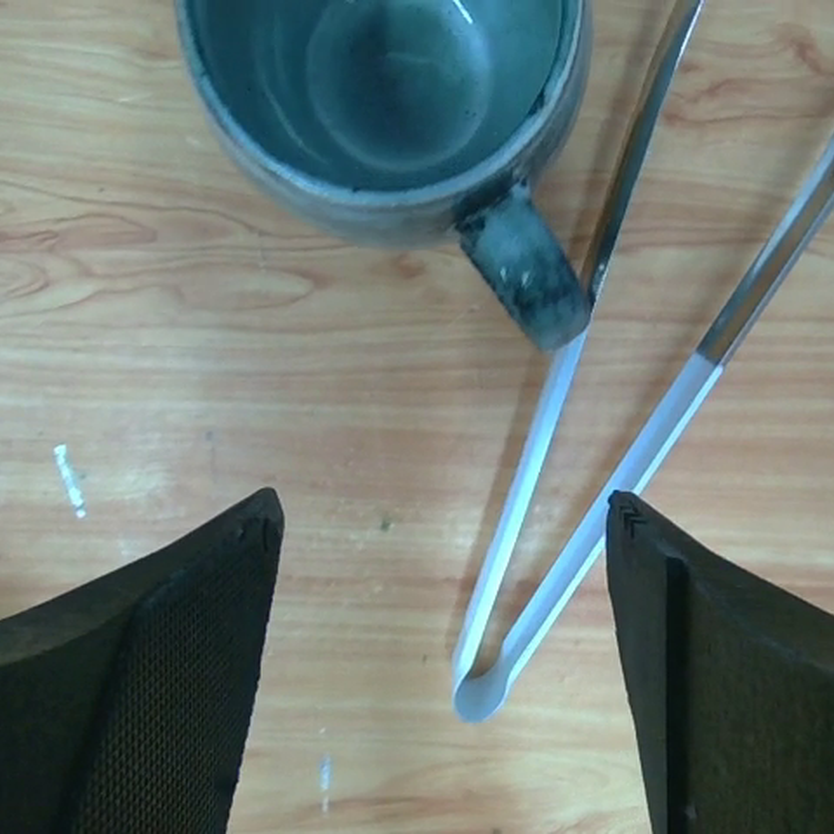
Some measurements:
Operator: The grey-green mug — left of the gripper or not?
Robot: yes
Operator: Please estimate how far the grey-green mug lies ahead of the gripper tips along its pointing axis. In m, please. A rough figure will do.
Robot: 0.13 m
